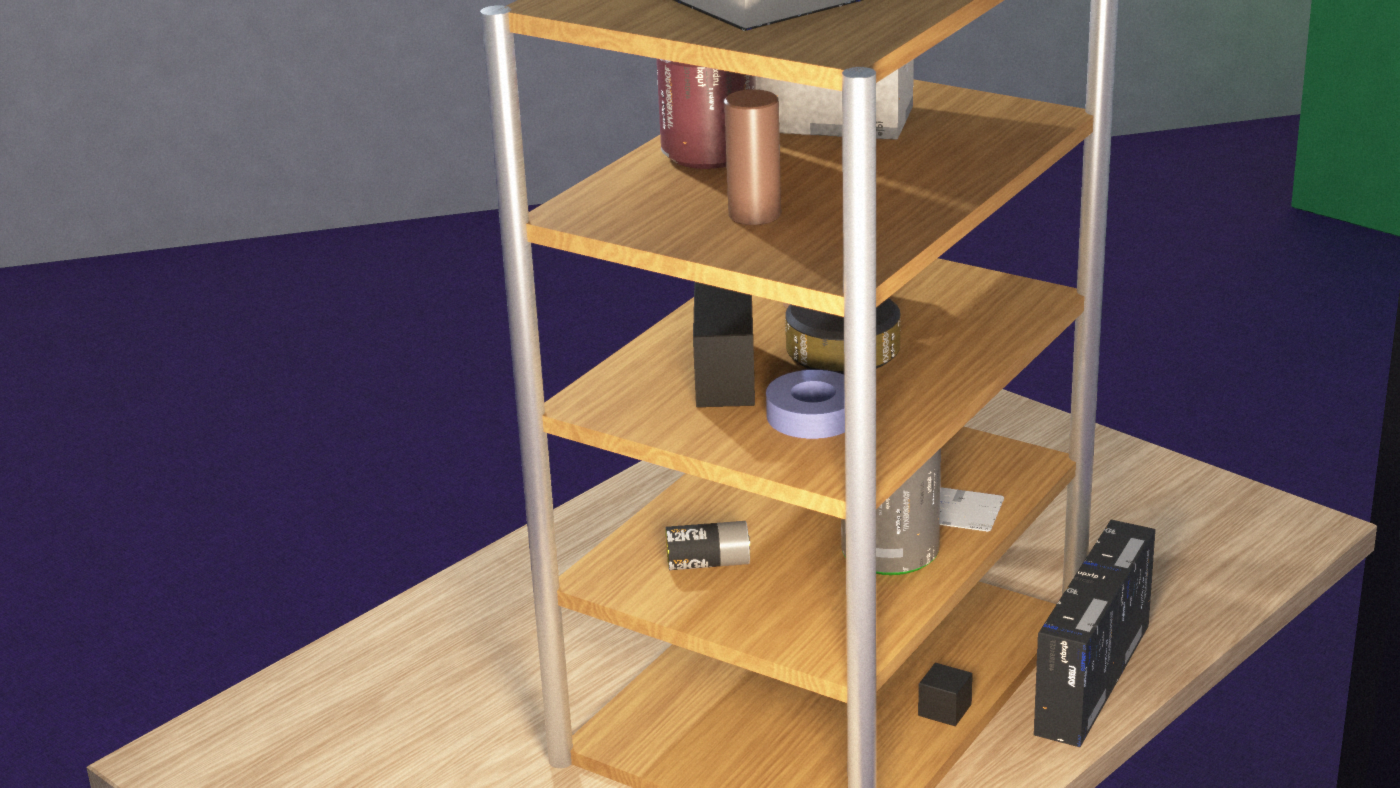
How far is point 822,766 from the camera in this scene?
5.370ft

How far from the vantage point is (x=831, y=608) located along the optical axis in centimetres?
156.1

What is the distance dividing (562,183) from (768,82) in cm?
343.6

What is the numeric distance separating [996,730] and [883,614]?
201mm

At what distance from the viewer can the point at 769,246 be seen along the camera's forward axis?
1.407m

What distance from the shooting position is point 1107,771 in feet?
5.494

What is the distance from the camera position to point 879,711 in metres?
1.695

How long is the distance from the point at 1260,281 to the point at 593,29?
11.002 ft

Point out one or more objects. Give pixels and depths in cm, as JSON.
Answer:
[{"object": "cylinder", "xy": [753, 156], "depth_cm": 141.3}, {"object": "box", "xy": [1093, 633], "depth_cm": 163.4}]

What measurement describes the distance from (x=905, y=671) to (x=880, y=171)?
448mm

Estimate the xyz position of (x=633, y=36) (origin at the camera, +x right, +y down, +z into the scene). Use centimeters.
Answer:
(-4.2, -22.4, 133.8)

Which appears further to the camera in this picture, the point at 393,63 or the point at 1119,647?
the point at 393,63

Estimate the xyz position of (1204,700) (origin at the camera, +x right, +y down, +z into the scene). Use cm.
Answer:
(75.6, 45.9, 320.5)

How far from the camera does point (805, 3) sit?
4.444 feet

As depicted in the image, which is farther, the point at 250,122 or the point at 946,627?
the point at 250,122

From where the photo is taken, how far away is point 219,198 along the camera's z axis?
15.807 ft

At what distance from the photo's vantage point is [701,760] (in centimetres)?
164.9

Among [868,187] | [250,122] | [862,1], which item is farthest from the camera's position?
[250,122]
